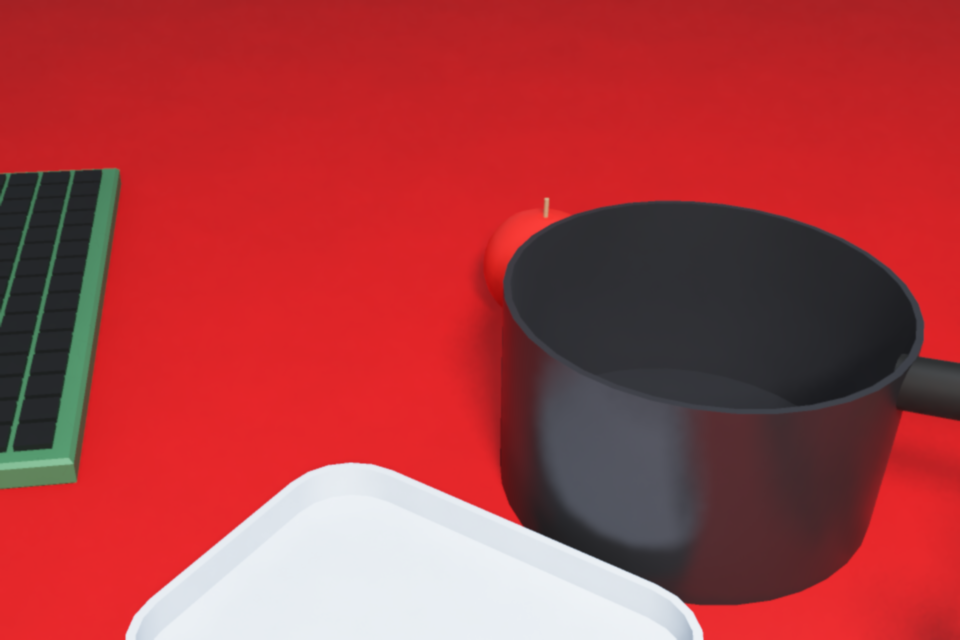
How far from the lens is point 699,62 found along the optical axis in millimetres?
1020

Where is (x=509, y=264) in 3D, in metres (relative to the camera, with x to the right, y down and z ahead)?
(0.012, -0.023, 0.523)

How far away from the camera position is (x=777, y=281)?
582 mm

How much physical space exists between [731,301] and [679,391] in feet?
0.17

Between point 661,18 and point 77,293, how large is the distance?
0.65 meters

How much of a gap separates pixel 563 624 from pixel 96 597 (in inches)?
7.14

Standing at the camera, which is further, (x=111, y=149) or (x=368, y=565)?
(x=111, y=149)

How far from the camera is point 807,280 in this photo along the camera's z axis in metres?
0.57

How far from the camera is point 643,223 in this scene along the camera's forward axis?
0.58m

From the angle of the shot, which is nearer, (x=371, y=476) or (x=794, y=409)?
(x=794, y=409)

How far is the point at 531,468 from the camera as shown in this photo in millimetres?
503

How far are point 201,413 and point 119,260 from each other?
0.536 ft

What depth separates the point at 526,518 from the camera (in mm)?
520

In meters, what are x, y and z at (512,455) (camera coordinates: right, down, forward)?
(0.014, 0.057, 0.520)

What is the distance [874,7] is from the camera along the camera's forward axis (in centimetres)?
116.4

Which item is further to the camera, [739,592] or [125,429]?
[125,429]

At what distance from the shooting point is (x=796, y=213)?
78.8 cm
